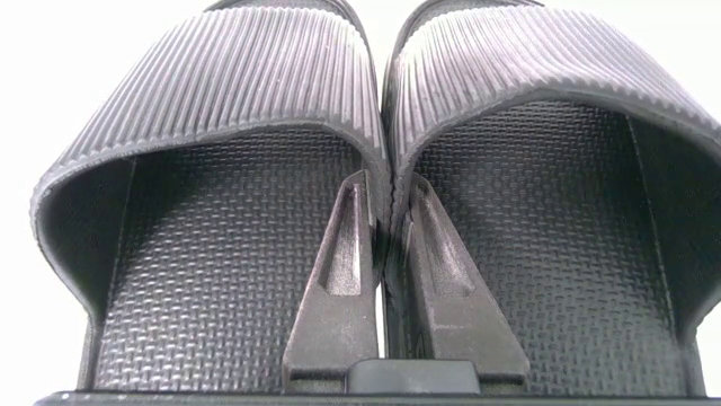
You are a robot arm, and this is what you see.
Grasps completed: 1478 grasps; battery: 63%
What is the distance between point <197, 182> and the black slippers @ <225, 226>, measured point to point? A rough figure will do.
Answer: 2 centimeters
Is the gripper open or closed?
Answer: Mostly closed, fingertips close together.
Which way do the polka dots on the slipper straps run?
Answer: No polka dots; the straps are ridged.
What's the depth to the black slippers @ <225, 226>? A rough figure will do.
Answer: 13 centimeters
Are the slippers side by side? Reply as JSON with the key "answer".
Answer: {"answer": "yes"}
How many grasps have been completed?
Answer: 1478 grasps have been completed.
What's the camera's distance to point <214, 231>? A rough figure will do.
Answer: 13 centimeters
